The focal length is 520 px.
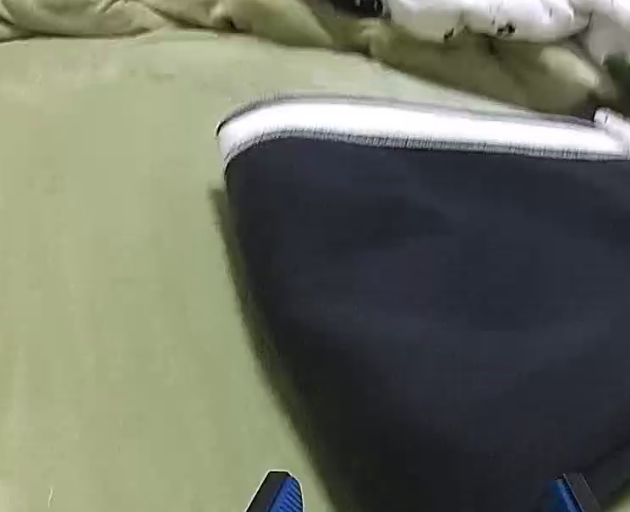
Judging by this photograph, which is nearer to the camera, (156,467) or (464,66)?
(156,467)

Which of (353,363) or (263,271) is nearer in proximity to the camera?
(353,363)

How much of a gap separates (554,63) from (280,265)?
65.8cm

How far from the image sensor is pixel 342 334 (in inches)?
7.58

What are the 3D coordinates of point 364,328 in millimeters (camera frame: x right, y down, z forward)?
(18, 27, 193)

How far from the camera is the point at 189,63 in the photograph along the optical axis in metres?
0.60

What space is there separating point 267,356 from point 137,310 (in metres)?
0.07

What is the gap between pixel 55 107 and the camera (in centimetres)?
45.4

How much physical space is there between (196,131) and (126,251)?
182mm

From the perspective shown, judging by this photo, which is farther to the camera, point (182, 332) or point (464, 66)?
point (464, 66)

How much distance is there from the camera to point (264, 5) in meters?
0.70

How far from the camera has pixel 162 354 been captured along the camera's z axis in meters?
0.23

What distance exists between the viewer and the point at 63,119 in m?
0.43

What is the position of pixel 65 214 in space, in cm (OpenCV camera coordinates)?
(-16.4, -3.3, 31.3)

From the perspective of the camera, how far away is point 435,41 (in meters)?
0.70

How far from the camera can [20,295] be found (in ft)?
0.81

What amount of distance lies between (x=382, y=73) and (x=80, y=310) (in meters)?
0.57

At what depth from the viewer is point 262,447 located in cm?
20.2

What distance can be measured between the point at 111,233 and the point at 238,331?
11.3cm

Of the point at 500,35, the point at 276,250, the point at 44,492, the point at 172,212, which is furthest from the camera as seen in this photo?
the point at 500,35

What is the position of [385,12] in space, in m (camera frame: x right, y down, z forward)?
(0.086, -0.367, 0.714)

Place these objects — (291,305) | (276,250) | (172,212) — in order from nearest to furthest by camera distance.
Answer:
(291,305) → (276,250) → (172,212)
